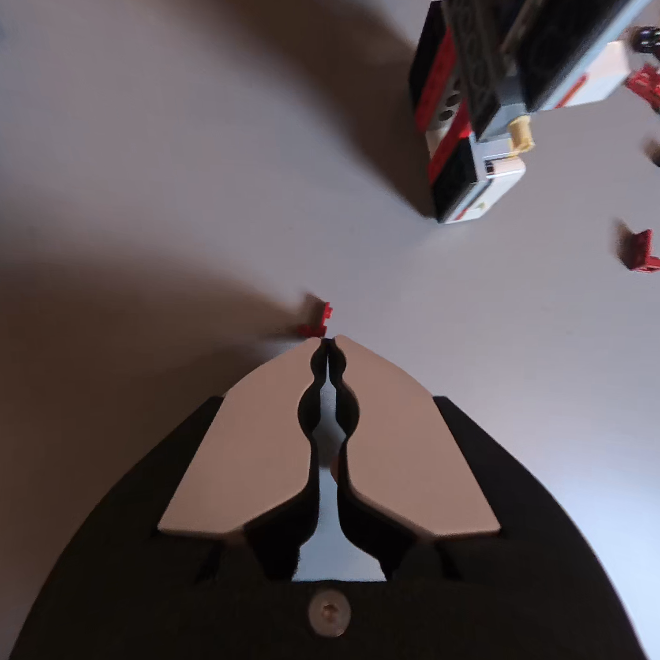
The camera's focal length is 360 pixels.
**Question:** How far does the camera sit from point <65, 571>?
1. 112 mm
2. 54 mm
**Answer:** 2

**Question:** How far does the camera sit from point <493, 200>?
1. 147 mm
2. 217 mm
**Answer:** 1

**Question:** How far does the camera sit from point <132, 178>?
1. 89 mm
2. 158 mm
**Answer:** 2

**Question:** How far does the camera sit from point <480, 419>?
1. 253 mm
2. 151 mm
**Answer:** 2

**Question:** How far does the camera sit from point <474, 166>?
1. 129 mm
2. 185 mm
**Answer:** 1

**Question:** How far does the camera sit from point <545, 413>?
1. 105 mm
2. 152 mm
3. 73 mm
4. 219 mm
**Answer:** 2

